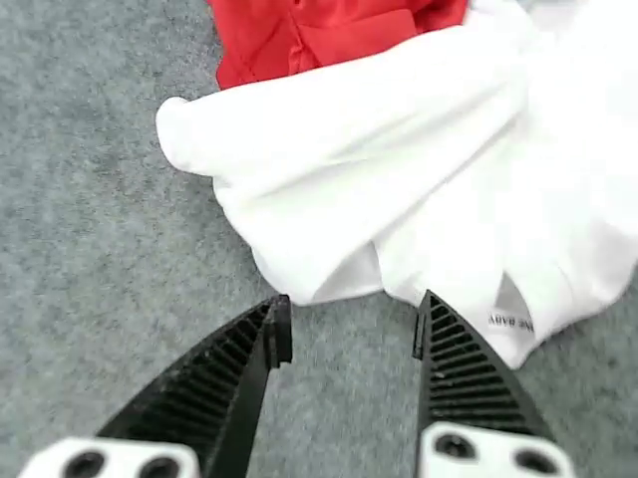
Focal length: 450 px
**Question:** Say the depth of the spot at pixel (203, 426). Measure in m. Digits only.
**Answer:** 0.084

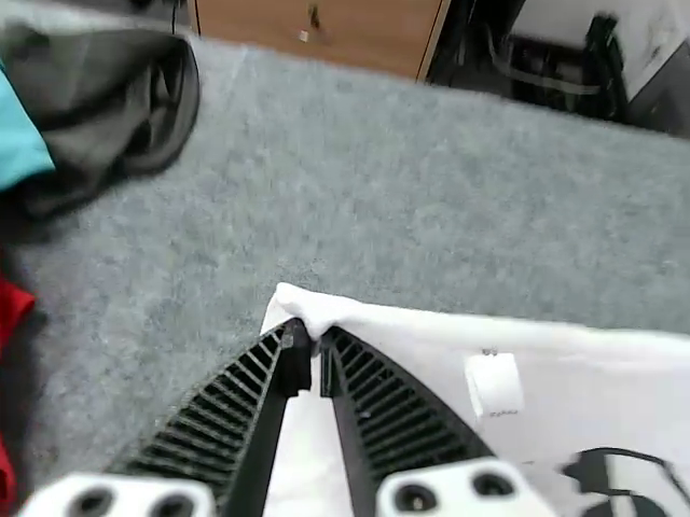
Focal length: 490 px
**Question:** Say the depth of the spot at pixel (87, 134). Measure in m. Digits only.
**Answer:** 0.284

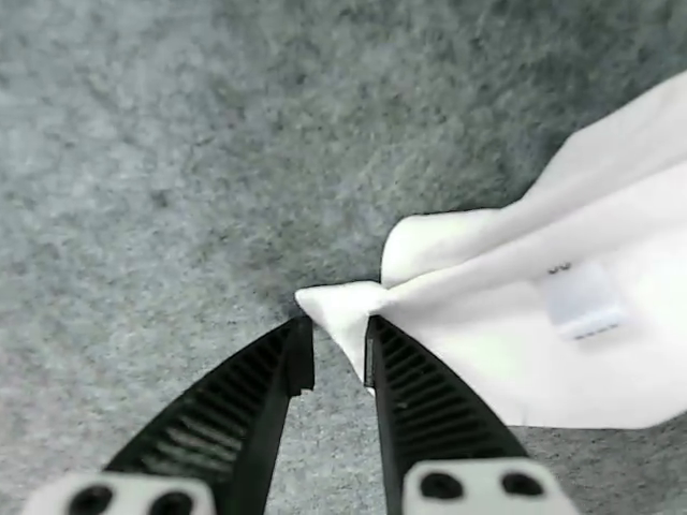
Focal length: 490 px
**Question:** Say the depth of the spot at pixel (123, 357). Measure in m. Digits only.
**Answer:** 0.124

